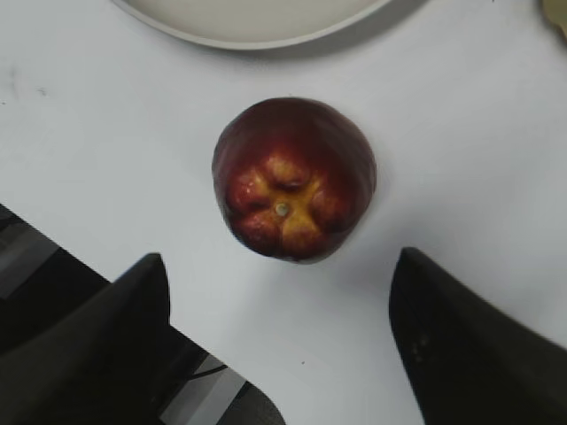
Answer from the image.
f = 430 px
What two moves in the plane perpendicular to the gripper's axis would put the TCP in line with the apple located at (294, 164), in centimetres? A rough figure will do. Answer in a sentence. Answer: The in-plane displacement from the gripper axis to the apple located at (294, 164) amounts to 1 centimetre to the right and 2 centimetres up.
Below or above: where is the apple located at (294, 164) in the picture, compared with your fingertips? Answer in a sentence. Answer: The apple located at (294, 164) appears above the fingertips in the picture.
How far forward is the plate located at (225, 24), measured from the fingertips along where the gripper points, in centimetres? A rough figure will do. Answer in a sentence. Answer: The along-axis distance from the fingertips to the plate located at (225, 24) works out to 12 centimetres.
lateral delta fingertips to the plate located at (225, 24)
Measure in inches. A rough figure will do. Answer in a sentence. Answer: The sideways correction needed to align the end effector with the plate located at (225, 24) is 1 inch left.
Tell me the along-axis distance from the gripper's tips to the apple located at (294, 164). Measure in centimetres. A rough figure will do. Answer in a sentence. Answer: Depth-wise, along the approach, the apple located at (294, 164) lies in front of the fingers by 4 centimetres.
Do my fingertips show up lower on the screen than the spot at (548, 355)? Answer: No.
